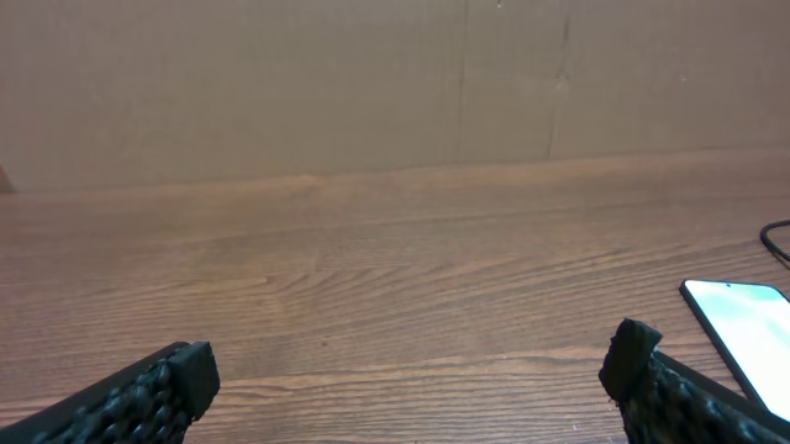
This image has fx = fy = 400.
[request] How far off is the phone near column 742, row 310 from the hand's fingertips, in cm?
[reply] 36.6 cm
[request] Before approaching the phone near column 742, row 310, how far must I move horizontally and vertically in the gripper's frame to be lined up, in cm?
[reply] right by 28.3 cm / down by 13.4 cm
